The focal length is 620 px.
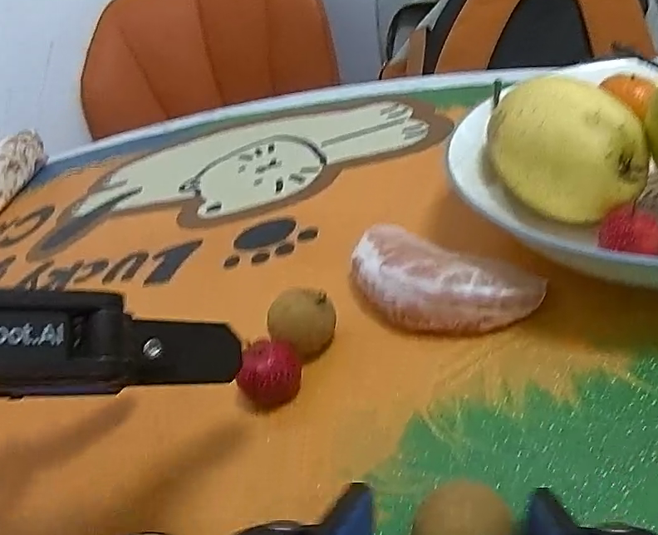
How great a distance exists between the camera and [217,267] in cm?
33.5

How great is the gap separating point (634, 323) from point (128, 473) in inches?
8.00

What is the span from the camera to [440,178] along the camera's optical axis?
0.340 metres

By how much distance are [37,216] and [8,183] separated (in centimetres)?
12.8

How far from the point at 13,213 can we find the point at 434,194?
482 millimetres

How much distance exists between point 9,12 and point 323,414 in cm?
103.3

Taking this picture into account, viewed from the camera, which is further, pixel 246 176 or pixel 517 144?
pixel 246 176

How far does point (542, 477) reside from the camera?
168 millimetres

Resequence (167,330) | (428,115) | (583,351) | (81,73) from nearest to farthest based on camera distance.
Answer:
(167,330), (583,351), (428,115), (81,73)

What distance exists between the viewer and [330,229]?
329 millimetres

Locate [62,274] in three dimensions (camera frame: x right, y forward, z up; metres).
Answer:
(-0.189, 0.410, 0.000)

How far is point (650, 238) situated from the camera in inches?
8.09

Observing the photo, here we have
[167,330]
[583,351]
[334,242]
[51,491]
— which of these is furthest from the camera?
[334,242]

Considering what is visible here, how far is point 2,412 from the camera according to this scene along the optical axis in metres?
0.296

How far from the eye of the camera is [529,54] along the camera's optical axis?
63.6cm

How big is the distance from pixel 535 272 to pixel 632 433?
0.304ft

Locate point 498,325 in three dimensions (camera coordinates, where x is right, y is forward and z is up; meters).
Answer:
(0.063, 0.222, -0.021)

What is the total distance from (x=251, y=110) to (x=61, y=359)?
0.479 m

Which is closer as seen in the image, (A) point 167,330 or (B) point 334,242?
(A) point 167,330

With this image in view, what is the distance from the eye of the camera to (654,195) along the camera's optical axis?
23.9cm

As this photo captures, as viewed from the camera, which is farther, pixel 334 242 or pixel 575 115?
pixel 334 242

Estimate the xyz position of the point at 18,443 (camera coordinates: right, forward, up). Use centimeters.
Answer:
(-15.6, 26.9, -7.9)

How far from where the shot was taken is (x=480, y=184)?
0.852 feet
